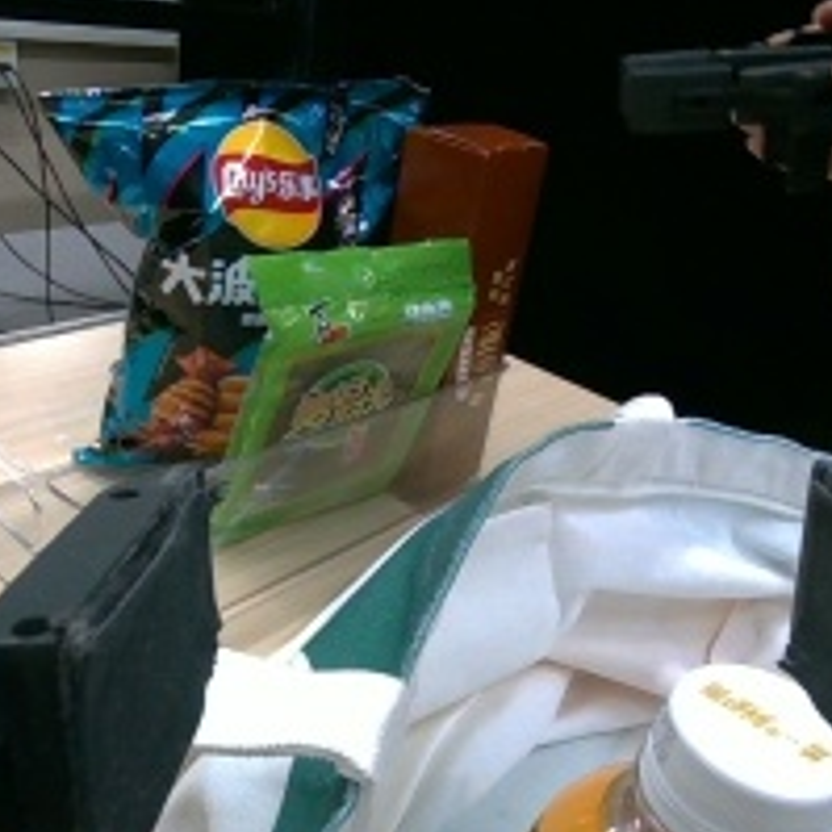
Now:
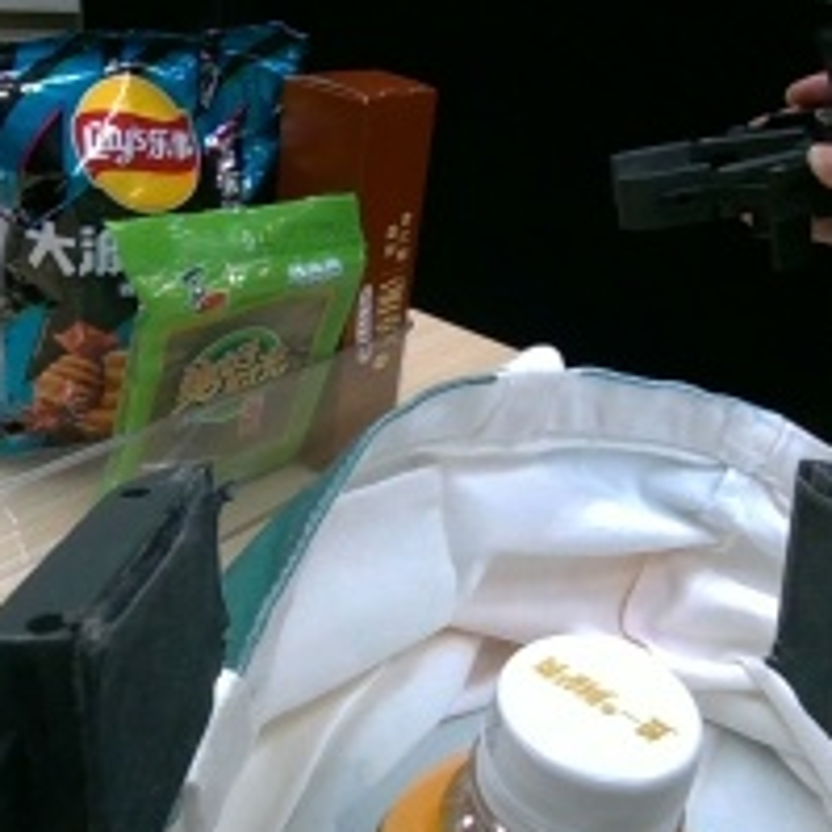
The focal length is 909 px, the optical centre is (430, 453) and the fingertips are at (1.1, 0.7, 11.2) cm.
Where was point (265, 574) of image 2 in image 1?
[402, 595]
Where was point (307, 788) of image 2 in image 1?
[411, 802]
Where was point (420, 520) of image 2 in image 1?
[529, 554]
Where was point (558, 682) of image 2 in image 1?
[724, 704]
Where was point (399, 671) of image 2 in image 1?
[495, 698]
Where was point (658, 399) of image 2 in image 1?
[758, 452]
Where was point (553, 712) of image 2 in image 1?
[723, 731]
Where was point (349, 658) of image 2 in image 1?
[459, 682]
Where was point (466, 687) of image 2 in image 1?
[557, 717]
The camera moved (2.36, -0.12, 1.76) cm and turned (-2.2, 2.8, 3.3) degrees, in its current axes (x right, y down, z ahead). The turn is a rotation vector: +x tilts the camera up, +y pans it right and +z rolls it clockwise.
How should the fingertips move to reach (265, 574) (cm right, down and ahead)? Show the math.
In image 1: (402, 595)
Lens distortion: small
With the camera's turn undone = (402, 595) rotated by (2.2, -2.8, -3.3) degrees = (365, 562)
Parallax in x = 365 - 265 = 100 px
Pixels from centre = 365 - 430 = -65 px
Depth = (focal length * move right - pixels from centre * move ahead) / parallax = (909 * 2.36 - (-65) * 1.76) / 100 = (2145.24 - (-114.4)) / 100 = 2259.64 / 100 = 22.6 cm
Right of the camera = (x - centre x) * depth / focal length = (265 - 430) * 22.6 / 909 = -4.1 cm
Down from the camera = (y - centre y) * depth / focal length = (574 - 453) * 22.6 / 909 = 3.0 cm
From the fingertips = (right, down, depth) - fingertips = (-4.1, 3.0, 22.6) - (1.1, 0.7, 11.2) = (-5.2, 2.3, 11.4) cm
Between the fingers? no
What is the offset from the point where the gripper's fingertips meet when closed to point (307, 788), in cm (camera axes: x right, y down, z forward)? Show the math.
In image 1: (411, 802)
Lens distortion: small
With the camera's turn undone = (411, 802) rotated by (2.2, -2.8, -3.3) degrees = (386, 765)
Parallax in x = 386 - 307 = 79 px
Pixels from centre = 386 - 430 = -44 px
Depth = (focal length * move right - pixels from centre * move ahead) / parallax = (909 * 2.36 - (-44) * 1.76) / 79 = (2145.24 - (-77.44)) / 79 = 2222.68 / 79 = 28.1 cm
Right of the camera = (x - centre x) * depth / focal length = (307 - 430) * 28.1 / 909 = -3.8 cm
Down from the camera = (y - centre y) * depth / focal length = (788 - 453) * 28.1 / 909 = 10.4 cm
From the fingertips = (right, down, depth) - fingertips = (-3.8, 10.4, 28.1) - (1.1, 0.7, 11.2) = (-4.9, 9.7, 16.9) cm
Between the fingers? no
